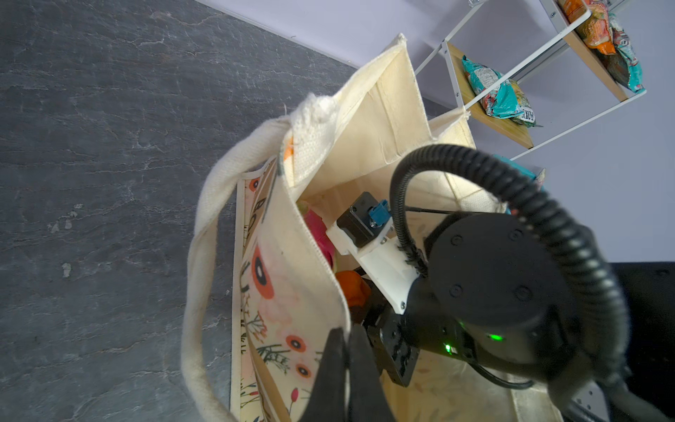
Compared with the spot at pixel (x=387, y=382), is the spot at pixel (x=211, y=47) closer to the camera?
=> No
Compared with the spot at pixel (x=169, y=313), is the spot at pixel (x=488, y=77) closer to the camera?
=> No
Compared with the spot at pixel (x=98, y=308), is the spot at pixel (x=510, y=359) closer to the camera?
=> Yes
